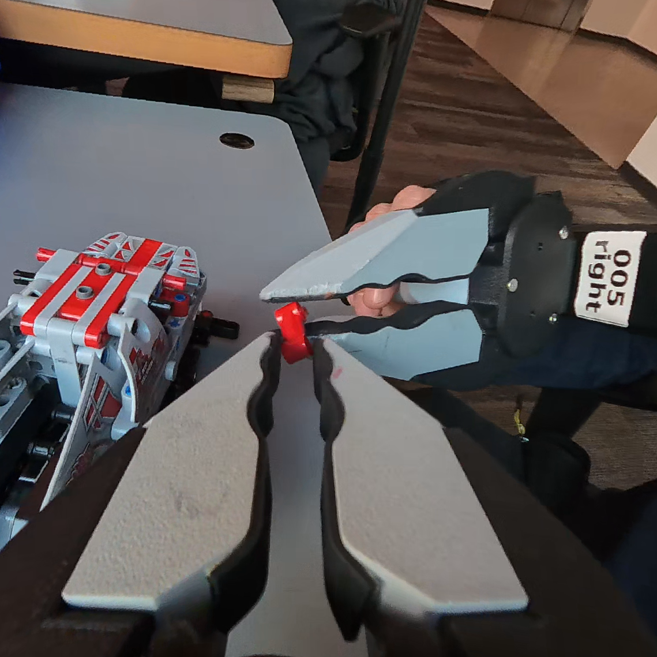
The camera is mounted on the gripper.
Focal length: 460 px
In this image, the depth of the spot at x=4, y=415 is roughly 138 millimeters.
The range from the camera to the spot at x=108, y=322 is 148 millimeters.
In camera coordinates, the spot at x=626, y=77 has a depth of 4795 millimeters.
